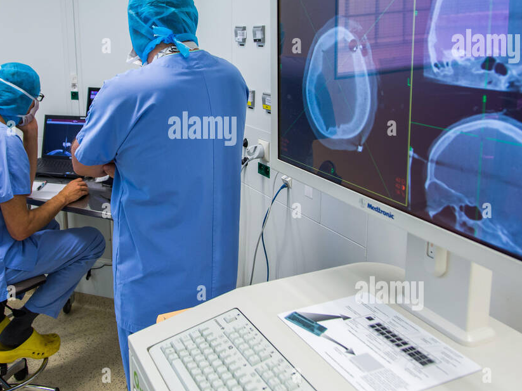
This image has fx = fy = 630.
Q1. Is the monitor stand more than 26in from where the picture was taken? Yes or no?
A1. Yes

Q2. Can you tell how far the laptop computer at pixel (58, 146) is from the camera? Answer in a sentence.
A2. The range from the camera to the laptop computer at pixel (58, 146) is 116.4in.

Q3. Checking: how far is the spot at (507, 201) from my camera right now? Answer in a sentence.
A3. From the viewpoint of this photo, the spot at (507, 201) is 36.7in away.

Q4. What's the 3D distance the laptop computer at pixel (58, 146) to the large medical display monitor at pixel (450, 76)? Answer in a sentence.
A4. Going straight from the laptop computer at pixel (58, 146) to the large medical display monitor at pixel (450, 76) covers 88.3in.

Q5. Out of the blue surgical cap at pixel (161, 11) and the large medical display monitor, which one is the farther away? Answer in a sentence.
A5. As for the blue surgical cap at pixel (161, 11) and the large medical display monitor, the farther away is the blue surgical cap.

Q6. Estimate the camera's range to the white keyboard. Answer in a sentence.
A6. By my estimate, the white keyboard is 41.3in from the camera.

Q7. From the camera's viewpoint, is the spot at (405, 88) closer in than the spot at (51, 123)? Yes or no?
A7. Yes

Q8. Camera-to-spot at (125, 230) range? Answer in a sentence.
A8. Seen from the camera, the spot at (125, 230) lies at a depth of 68.3in.

